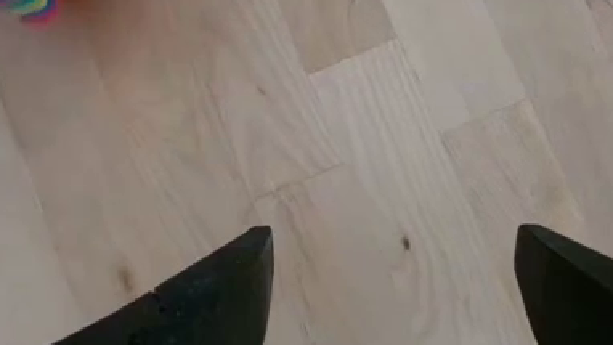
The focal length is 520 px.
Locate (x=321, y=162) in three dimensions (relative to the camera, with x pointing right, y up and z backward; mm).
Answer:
(8, 5, -248)

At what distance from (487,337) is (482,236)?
0.151 ft

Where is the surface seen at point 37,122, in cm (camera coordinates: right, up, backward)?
(-12.9, 2.4, -25.9)

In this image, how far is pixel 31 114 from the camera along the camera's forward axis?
260 millimetres

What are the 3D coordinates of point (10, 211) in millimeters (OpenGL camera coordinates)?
(-140, -18, -256)

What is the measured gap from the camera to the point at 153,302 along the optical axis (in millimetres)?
74

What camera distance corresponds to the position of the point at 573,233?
0.777 feet

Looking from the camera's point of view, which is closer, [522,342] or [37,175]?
[522,342]

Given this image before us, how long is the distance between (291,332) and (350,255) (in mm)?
44

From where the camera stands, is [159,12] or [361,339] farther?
[159,12]

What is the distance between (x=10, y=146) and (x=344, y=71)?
164 mm

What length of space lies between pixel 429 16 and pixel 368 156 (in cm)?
7.5

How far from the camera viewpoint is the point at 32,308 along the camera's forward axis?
0.251 meters

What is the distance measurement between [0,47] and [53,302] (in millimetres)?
127

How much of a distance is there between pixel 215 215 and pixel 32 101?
0.106m

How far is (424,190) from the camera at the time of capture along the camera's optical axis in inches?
9.59

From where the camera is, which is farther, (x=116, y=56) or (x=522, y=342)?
(x=116, y=56)

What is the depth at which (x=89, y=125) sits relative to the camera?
0.257 m

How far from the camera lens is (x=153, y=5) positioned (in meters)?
0.260

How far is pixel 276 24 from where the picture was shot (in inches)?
10.06

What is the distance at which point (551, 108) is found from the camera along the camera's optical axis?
9.55 inches
